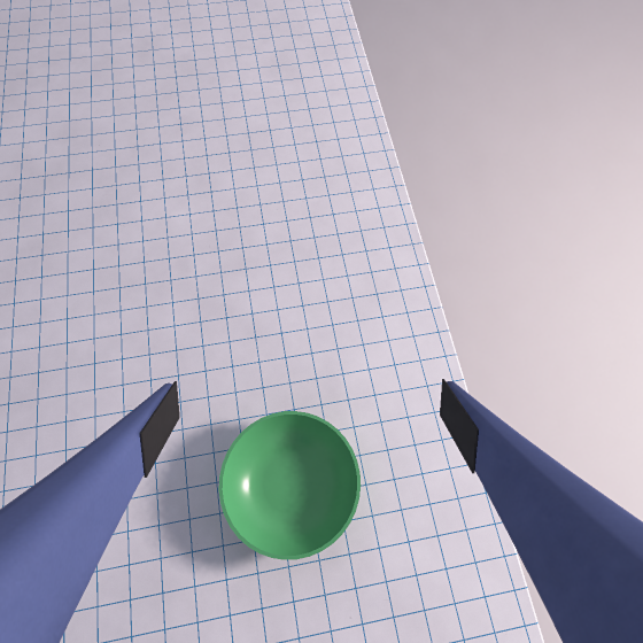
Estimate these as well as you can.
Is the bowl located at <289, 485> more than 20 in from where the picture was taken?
no

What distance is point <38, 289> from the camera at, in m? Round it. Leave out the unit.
0.51

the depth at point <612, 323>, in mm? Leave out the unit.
1438

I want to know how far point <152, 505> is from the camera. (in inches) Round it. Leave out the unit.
17

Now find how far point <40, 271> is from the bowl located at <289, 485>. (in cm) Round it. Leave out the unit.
34

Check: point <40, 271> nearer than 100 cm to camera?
yes

